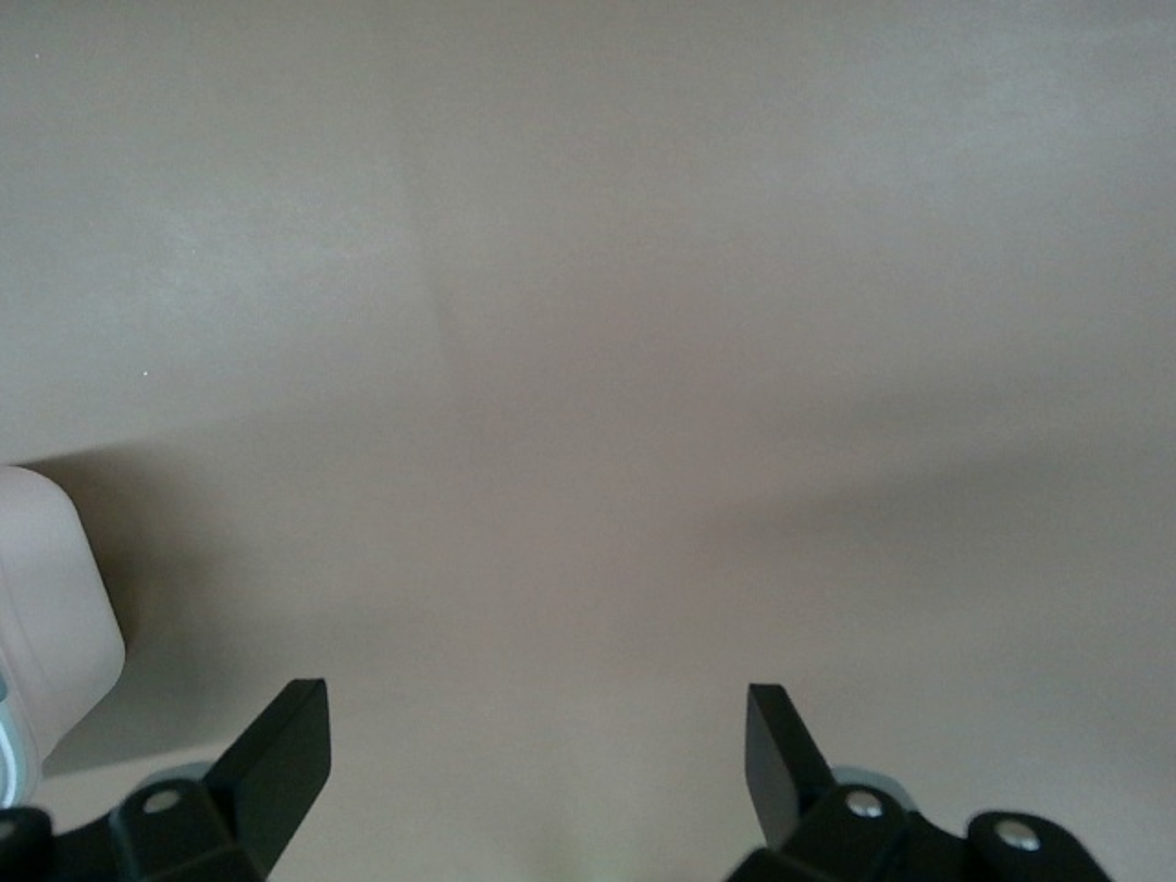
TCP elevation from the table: 375 millimeters
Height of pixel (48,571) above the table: 68 millimeters
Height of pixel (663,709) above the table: 0 millimeters
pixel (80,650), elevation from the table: 65 millimeters
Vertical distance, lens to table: 523 millimeters
